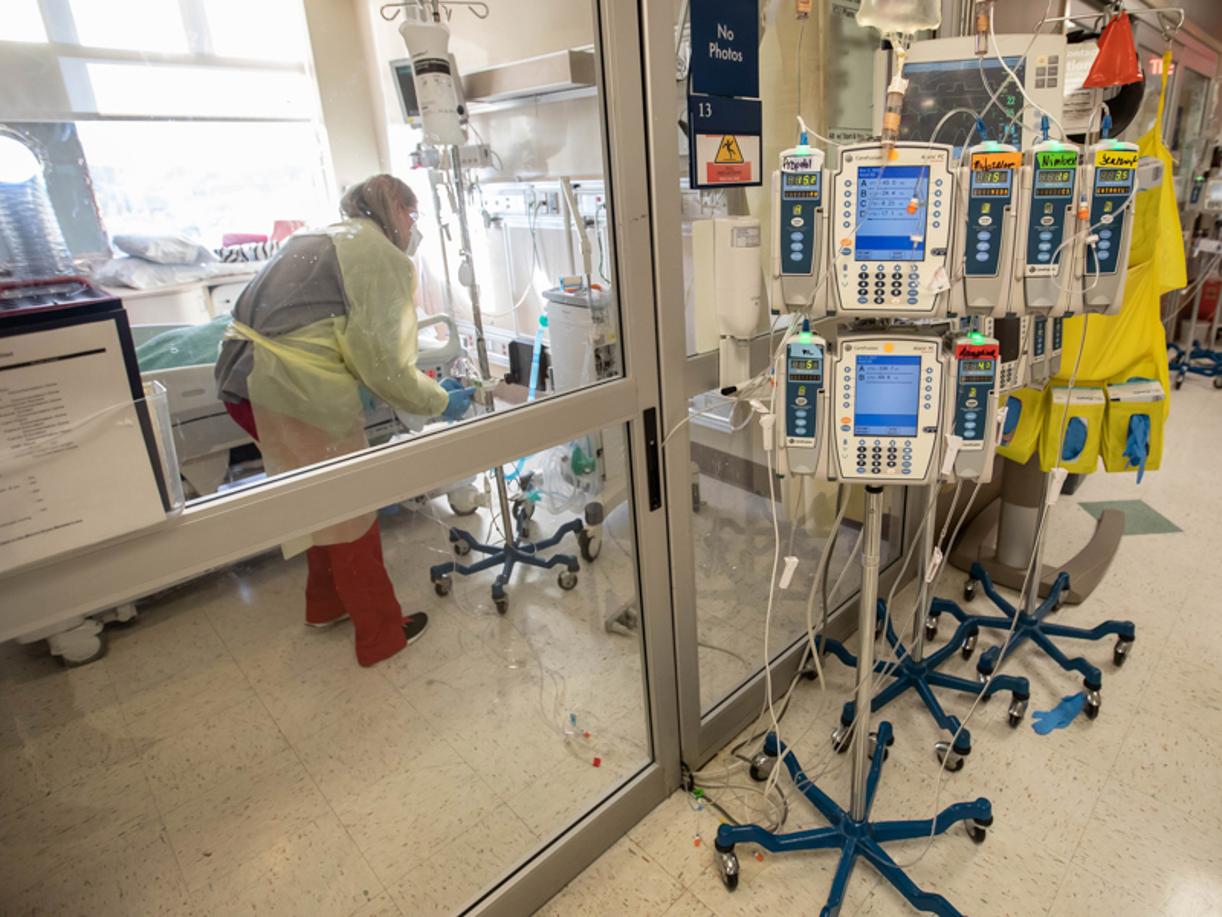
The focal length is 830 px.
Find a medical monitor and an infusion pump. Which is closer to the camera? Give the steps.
Medical monitor: pixel (973, 89), depth ~ 153.0 cm
Infusion pump: pixel (891, 230), depth ~ 109.0 cm
Compare the depths: 109.0 < 153.0
Closer: infusion pump
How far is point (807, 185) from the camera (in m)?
1.113
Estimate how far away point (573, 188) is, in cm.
130.6
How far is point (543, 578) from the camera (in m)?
1.665
